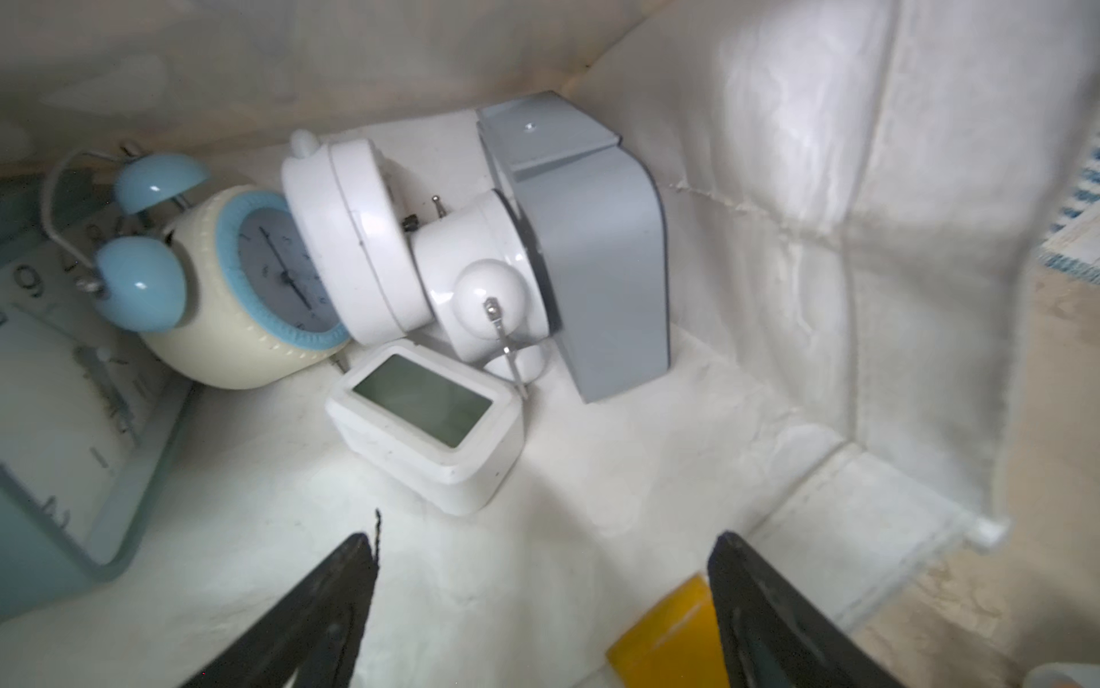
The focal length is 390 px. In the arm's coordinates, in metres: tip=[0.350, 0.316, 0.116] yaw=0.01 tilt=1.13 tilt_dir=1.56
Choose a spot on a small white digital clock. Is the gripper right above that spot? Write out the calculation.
Small white digital clock: pixel (425, 425)
Going straight down, the gripper lands at: (536, 598)
Gap right in the picture ≈ -0.050 m
Gap up in the picture ≈ 0.058 m
Picture right, in the arm's axes = (cos(yaw), sin(yaw)) = (cos(0.01), sin(0.01)) = (1.000, 0.010)
Picture up, in the arm's axes = (-sin(yaw), cos(yaw)) = (-0.010, 1.000)
Move = gap right × picture right + gap up × picture up = -0.050 × (1.000, 0.010) + 0.058 × (-0.010, 1.000) = (-0.051, 0.058) m
Goal = tip + move = (0.350, 0.316) + (-0.051, 0.058) = (0.299, 0.374) m
Distance to move = √((-0.051)² + 0.058²) = 0.077 m
Lined up (within 0.02 m)? 0.077 ≥ 0.02, so no
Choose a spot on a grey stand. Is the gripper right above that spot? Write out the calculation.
Grey stand: pixel (589, 255)
Going straight down, the gripper lands at: (536, 598)
Gap right in the picture ≈ 0.013 m
Gap up in the picture ≈ 0.086 m
Picture right, in the arm's axes = (cos(yaw), sin(yaw)) = (cos(0.01), sin(0.01)) = (1.000, 0.010)
Picture up, in the arm's axes = (-sin(yaw), cos(yaw)) = (-0.010, 1.000)
Move = gap right × picture right + gap up × picture up = 0.013 × (1.000, 0.010) + 0.086 × (-0.010, 1.000) = (0.012, 0.086) m
Goal = tip + move = (0.350, 0.316) + (0.012, 0.086) = (0.362, 0.402) m
Distance to move = √(0.012² + 0.086²) = 0.087 m
Lined up (within 0.02 m)? 0.087 ≥ 0.02, so no
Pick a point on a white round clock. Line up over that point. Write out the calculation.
White round clock: pixel (358, 238)
Going straight down, the gripper lands at: (536, 598)
Gap right in the picture ≈ -0.081 m
Gap up in the picture ≈ 0.114 m
Picture right, in the arm's axes = (cos(yaw), sin(yaw)) = (cos(0.01), sin(0.01)) = (1.000, 0.010)
Picture up, in the arm's axes = (-sin(yaw), cos(yaw)) = (-0.010, 1.000)
Move = gap right × picture right + gap up × picture up = -0.081 × (1.000, 0.010) + 0.114 × (-0.010, 1.000) = (-0.082, 0.113) m
Goal = tip + move = (0.350, 0.316) + (-0.082, 0.113) = (0.268, 0.429) m
Distance to move = √((-0.082)² + 0.113²) = 0.140 m
Already lined up (within 0.02 m)? 0.140 ≥ 0.02, so no
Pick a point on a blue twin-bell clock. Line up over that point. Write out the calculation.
Blue twin-bell clock: pixel (238, 279)
Going straight down, the gripper lands at: (536, 598)
Gap right in the picture ≈ -0.129 m
Gap up in the picture ≈ 0.098 m
Picture right, in the arm's axes = (cos(yaw), sin(yaw)) = (cos(0.01), sin(0.01)) = (1.000, 0.010)
Picture up, in the arm's axes = (-sin(yaw), cos(yaw)) = (-0.010, 1.000)
Move = gap right × picture right + gap up × picture up = -0.129 × (1.000, 0.010) + 0.098 × (-0.010, 1.000) = (-0.130, 0.097) m
Goal = tip + move = (0.350, 0.316) + (-0.130, 0.097) = (0.220, 0.413) m
Distance to move = √((-0.130)² + 0.097²) = 0.162 m
Already lined up (within 0.02 m)? 0.162 ≥ 0.02, so no
